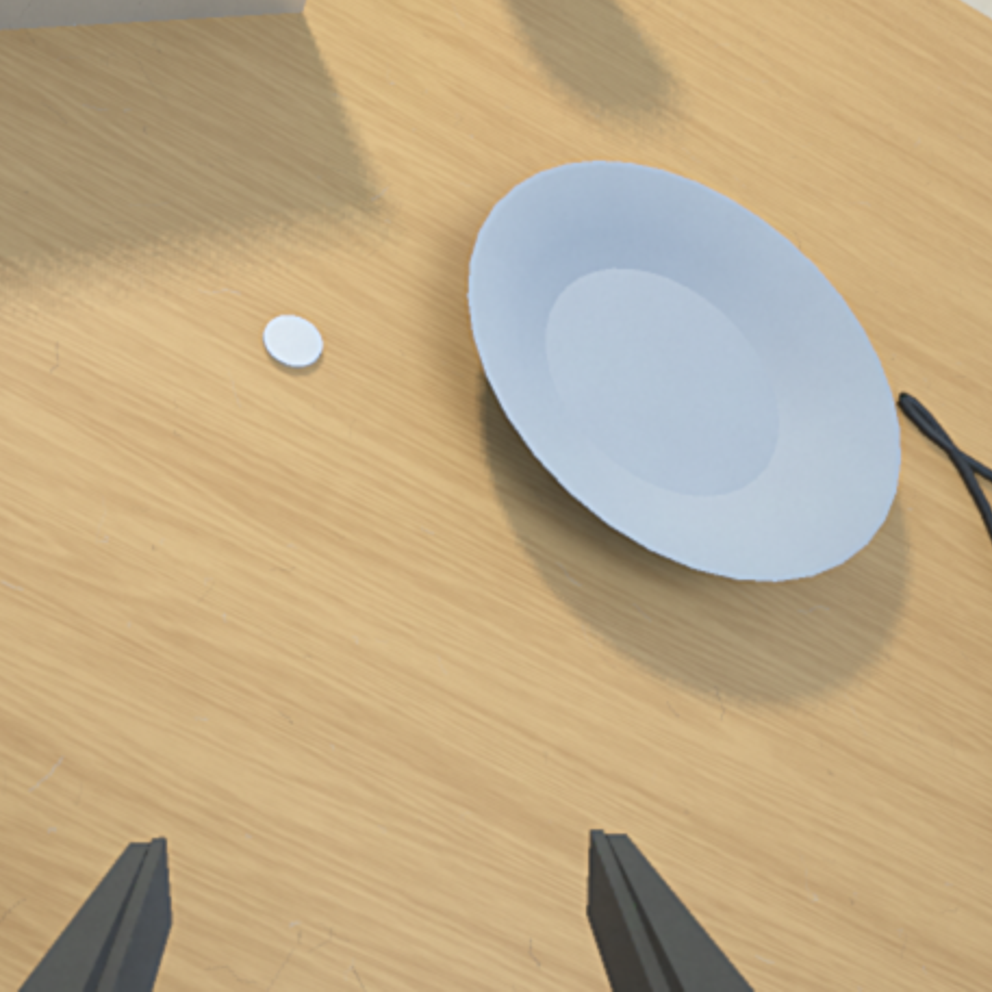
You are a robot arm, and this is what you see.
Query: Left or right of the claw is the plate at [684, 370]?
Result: Right.
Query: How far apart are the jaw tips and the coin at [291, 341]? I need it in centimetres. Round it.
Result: About 20 cm.
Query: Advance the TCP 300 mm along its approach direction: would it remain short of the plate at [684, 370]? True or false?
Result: False.
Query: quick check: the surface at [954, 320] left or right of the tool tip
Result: Right.
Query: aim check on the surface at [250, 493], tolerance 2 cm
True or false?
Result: False.
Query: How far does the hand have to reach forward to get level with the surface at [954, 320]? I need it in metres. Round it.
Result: About 0.32 m.
